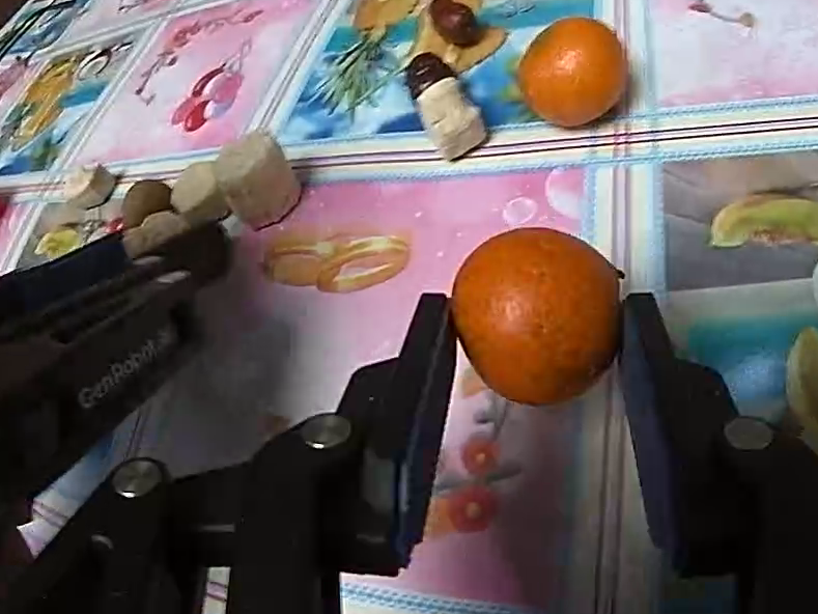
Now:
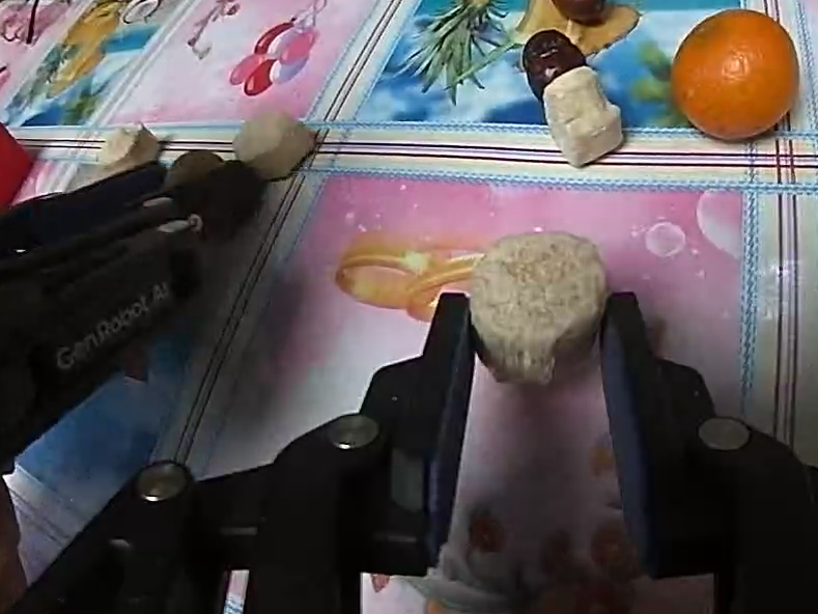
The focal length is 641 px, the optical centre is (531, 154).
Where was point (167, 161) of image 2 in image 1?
[122, 191]
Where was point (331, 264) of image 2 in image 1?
[257, 258]
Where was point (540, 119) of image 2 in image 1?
[420, 127]
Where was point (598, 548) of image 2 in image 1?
[468, 457]
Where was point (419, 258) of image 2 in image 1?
[325, 245]
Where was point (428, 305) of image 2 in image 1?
[332, 280]
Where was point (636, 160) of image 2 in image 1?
[497, 151]
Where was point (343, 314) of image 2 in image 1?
[269, 296]
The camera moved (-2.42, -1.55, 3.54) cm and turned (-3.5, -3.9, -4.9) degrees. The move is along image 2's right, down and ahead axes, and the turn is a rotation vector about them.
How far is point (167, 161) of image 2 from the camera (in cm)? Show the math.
In image 1: (122, 191)
Lens distortion: too large to triangulate
Estimated depth ~ 21.6 cm
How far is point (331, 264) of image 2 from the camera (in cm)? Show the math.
In image 1: (257, 258)
Lens distortion: too large to triangulate
Estimated depth ~ 16.8 cm
